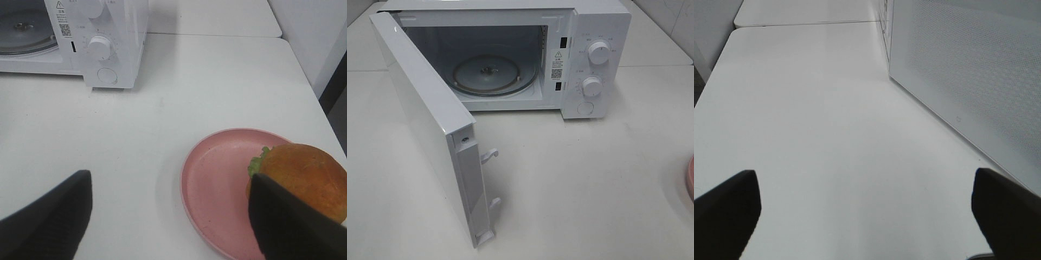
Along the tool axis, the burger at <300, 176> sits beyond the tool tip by 0.12 meters.
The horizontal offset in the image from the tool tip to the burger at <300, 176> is 0.12 meters right.
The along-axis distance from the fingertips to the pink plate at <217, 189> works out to 0.21 meters.
